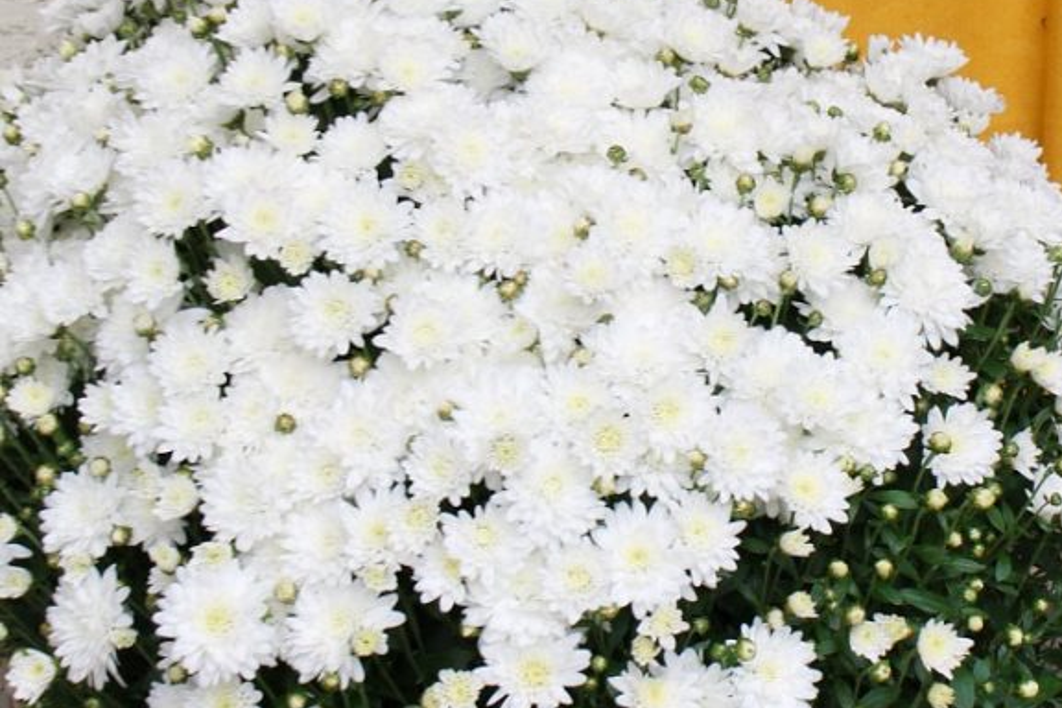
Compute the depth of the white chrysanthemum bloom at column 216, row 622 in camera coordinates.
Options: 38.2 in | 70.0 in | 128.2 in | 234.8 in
38.2 in
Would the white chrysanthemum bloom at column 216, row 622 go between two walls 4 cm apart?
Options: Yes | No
No
